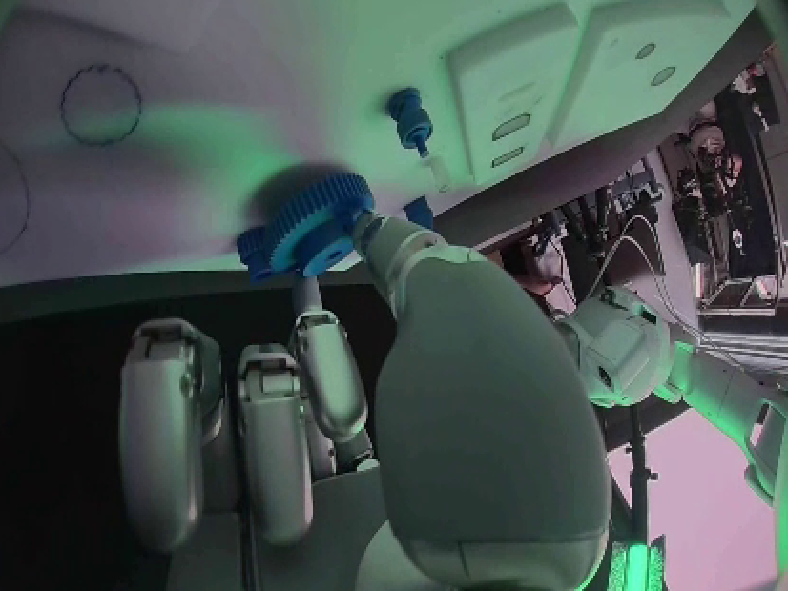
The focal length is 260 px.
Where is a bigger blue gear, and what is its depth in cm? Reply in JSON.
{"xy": [311, 229], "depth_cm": 12.4}
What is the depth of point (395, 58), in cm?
6.8
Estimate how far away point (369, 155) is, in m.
0.116
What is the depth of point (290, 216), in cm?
11.0
